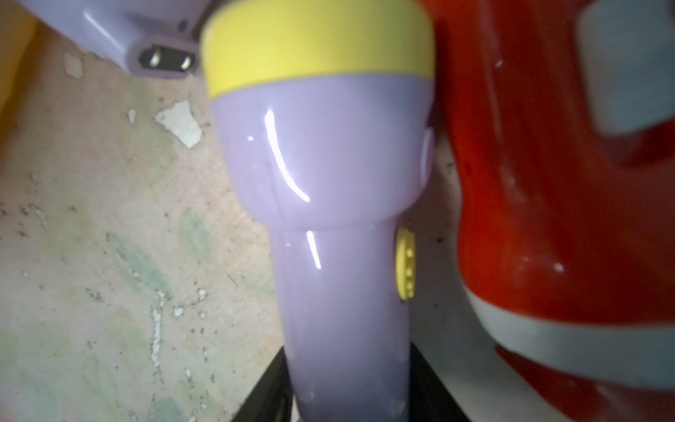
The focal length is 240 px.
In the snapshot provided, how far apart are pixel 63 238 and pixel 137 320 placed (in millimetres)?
45

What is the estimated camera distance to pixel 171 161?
87 mm

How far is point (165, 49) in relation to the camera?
0.06 meters

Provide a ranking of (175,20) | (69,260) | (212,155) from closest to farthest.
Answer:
1. (175,20)
2. (212,155)
3. (69,260)

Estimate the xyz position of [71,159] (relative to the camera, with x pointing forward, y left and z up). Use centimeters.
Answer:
(9.1, 10.3, 2.1)

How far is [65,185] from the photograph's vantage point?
9.4cm

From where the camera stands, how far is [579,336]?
0.129 ft

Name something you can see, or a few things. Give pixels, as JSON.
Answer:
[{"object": "red flashlight", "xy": [547, 183]}, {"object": "lilac flashlight", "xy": [328, 165]}]

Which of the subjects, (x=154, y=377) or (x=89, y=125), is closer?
(x=89, y=125)

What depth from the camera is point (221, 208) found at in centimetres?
8.9

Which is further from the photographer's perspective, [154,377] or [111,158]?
[154,377]

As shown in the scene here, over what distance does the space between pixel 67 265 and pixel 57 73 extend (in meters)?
0.07

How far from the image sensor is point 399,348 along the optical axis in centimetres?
6.3

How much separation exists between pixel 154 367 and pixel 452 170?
0.16 m

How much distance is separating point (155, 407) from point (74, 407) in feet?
0.17

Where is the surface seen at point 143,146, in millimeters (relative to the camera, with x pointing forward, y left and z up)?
(86, 72, 24)

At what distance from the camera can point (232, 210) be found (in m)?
0.09

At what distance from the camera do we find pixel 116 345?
115mm
